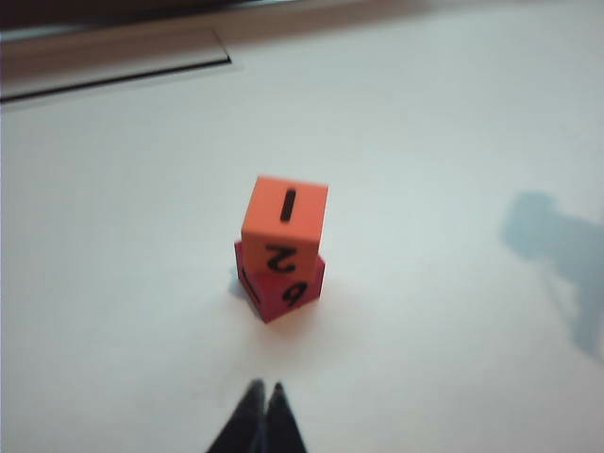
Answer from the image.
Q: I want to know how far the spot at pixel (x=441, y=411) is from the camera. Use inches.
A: approximately 11.9 in
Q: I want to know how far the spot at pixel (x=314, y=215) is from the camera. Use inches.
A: approximately 11.0 in
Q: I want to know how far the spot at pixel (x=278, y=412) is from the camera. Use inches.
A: approximately 3.4 in
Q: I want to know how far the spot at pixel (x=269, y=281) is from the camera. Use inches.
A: approximately 11.9 in
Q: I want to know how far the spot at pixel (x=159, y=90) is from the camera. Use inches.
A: approximately 20.5 in
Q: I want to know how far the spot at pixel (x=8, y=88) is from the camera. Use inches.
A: approximately 19.8 in
